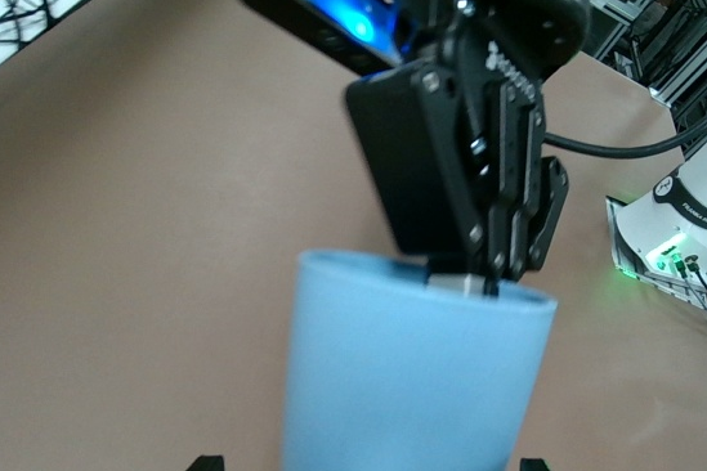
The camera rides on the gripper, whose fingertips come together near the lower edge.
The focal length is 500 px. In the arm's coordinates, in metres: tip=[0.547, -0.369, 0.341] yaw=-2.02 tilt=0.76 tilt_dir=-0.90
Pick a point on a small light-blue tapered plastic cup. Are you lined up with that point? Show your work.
Small light-blue tapered plastic cup: at (411, 376)
Spot straight below the gripper: (374, 466)
Gap right in the image: about 0.001 m
Gap up in the image: about 0.021 m
Image right, in the arm's axes = (cos(yaw), sin(yaw)) = (cos(-2.02), sin(-2.02)) = (-0.434, -0.901)
Image up, in the arm's axes = (-sin(yaw), cos(yaw)) = (0.901, -0.434)
Move = gap right * image right + gap up * image up = 0.001 * (-0.434, -0.901) + 0.021 * (0.901, -0.434) = (0.018, -0.010) m
New position = tip + move = (0.547, -0.369) + (0.018, -0.010) = (0.565, -0.379) m
Distance to move = sqrt(0.018^2 + (-0.010)^2) = 0.021 m
Lined up (within 0.02 m)? 0.021 >= 0.02, so no
